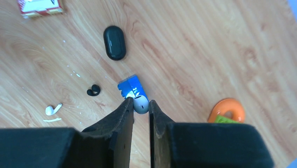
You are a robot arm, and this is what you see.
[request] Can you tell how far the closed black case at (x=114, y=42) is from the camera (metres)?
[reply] 0.284 m.
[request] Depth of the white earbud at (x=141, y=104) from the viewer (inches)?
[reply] 5.4 in.
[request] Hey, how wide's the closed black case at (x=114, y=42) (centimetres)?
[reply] 3.9 cm.
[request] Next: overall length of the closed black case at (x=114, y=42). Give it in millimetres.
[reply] 65 mm.
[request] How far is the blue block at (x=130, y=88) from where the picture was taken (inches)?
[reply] 11.6 in.
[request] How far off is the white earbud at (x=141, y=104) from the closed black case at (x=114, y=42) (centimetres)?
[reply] 18.4 cm.
